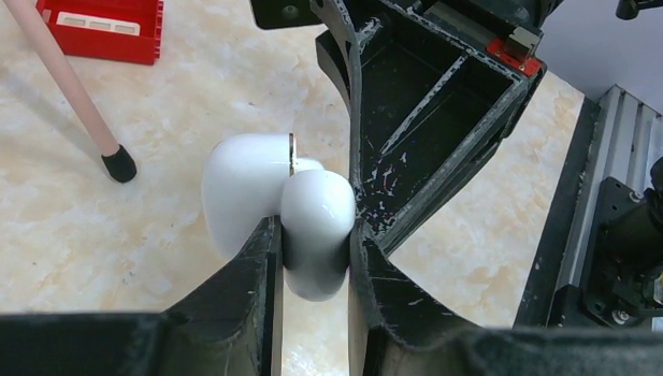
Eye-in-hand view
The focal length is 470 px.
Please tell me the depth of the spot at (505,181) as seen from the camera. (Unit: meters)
0.499 m

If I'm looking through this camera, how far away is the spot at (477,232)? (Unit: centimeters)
44.6 cm

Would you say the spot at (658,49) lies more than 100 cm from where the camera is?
no

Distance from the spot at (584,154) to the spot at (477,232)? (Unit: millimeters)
237 mm

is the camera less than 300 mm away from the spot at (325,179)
yes

